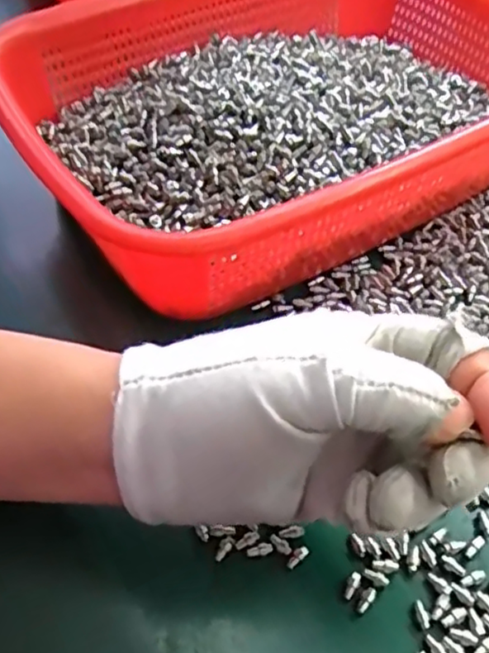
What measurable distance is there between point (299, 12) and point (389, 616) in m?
0.38

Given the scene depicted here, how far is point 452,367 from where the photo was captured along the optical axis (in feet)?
0.62

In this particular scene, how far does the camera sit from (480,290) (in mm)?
324

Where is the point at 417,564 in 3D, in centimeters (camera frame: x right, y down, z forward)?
(6.6, 9.0, 23.7)

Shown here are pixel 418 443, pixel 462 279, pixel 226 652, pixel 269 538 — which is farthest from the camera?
pixel 462 279

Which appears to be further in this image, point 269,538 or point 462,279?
point 462,279

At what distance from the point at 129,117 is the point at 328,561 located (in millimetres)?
252

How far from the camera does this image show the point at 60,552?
0.25m

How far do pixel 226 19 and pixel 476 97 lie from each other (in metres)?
0.16

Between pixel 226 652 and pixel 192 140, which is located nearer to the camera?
pixel 226 652

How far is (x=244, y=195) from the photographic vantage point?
1.050ft

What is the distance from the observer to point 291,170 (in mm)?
330

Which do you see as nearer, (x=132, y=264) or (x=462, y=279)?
(x=132, y=264)

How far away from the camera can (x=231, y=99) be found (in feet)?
1.11

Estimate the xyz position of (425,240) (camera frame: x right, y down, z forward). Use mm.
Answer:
(98, -46, 346)

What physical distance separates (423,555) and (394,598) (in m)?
0.02

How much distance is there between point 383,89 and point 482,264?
0.411 ft

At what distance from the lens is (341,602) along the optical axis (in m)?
0.23

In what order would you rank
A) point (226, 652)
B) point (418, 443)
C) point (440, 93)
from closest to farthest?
point (418, 443), point (226, 652), point (440, 93)

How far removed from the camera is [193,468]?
0.607 feet

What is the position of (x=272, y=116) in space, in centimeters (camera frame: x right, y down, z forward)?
(1.5, -10.9, 34.2)

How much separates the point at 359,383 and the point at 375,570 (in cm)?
10.4

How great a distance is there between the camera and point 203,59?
390mm
